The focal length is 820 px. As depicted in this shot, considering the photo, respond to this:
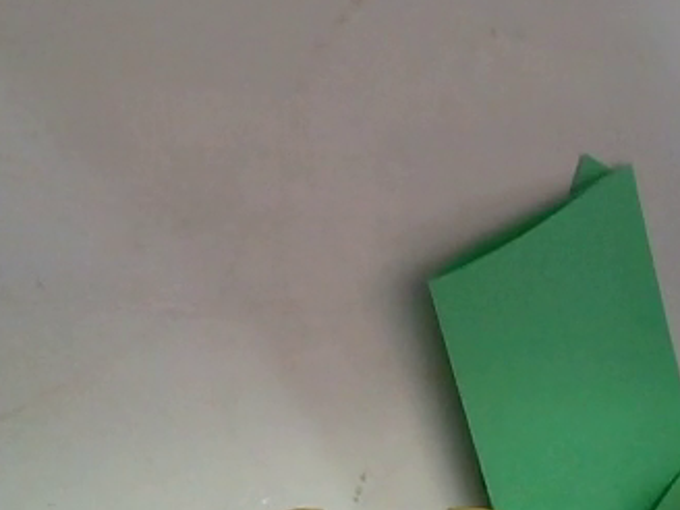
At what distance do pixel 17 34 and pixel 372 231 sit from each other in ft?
0.292

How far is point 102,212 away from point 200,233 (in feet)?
0.069

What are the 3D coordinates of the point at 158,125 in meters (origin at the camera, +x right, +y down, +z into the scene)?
(-0.038, -0.027, 0.171)

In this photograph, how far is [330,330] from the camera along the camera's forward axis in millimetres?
192

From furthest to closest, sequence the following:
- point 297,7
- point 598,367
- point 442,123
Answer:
point 598,367 → point 442,123 → point 297,7

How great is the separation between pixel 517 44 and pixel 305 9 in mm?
68

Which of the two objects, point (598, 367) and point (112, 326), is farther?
point (598, 367)

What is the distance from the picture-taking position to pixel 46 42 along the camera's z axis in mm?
160

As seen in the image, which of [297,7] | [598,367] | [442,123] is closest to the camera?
[297,7]

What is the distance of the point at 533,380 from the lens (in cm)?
22.7

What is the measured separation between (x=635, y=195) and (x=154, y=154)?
154mm

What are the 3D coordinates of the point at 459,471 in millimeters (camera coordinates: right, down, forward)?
(31, 57, 212)

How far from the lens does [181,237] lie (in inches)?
6.83

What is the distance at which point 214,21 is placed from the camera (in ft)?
0.585

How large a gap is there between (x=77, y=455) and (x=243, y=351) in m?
0.040

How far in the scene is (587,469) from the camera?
0.238 metres

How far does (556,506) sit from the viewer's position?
0.758 ft

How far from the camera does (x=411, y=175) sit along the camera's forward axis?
0.206m

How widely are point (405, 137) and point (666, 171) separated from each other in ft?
0.349

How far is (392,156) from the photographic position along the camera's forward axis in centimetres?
20.3

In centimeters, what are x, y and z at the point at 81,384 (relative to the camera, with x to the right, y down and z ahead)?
(-5.1, 2.5, 16.2)

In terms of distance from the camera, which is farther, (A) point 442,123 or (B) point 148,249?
(A) point 442,123
